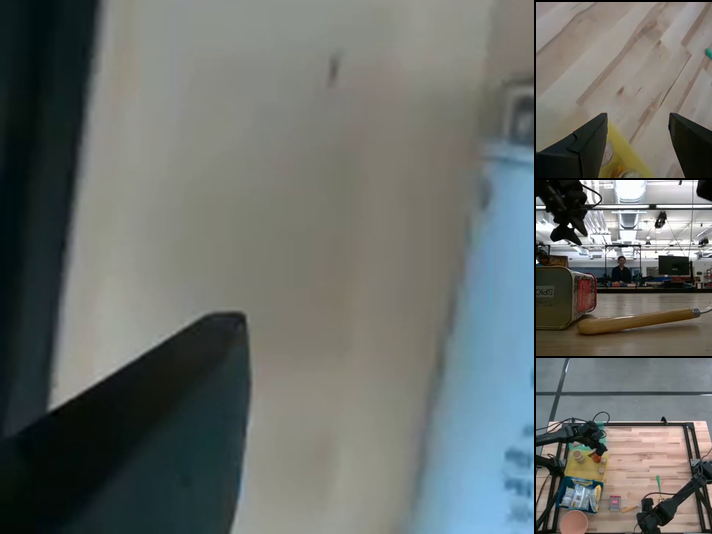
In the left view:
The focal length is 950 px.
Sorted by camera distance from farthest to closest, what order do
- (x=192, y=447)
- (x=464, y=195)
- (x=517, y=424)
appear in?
(x=464, y=195), (x=517, y=424), (x=192, y=447)

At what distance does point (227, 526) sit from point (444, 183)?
85 millimetres

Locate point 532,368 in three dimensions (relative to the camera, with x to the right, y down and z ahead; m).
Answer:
(0.035, 0.013, 0.125)

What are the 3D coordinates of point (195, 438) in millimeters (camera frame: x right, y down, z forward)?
(-6, 15, 87)

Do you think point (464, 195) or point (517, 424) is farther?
point (464, 195)

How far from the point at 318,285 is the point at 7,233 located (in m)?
0.058

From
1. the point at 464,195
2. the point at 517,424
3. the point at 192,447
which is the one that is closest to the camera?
the point at 192,447

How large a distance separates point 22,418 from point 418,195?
0.277 feet

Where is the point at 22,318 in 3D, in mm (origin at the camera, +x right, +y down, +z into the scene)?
(-44, 9, 184)

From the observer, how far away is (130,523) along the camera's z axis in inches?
2.94

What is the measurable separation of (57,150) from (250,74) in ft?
0.124

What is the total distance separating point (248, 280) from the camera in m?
0.175

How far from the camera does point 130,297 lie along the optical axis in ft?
0.591

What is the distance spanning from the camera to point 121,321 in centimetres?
18.1

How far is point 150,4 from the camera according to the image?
0.172m

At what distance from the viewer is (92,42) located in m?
0.175

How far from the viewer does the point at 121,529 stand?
73mm

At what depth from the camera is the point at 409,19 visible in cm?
16.3

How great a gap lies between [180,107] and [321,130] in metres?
0.026

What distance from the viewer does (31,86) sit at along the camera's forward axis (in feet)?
0.582
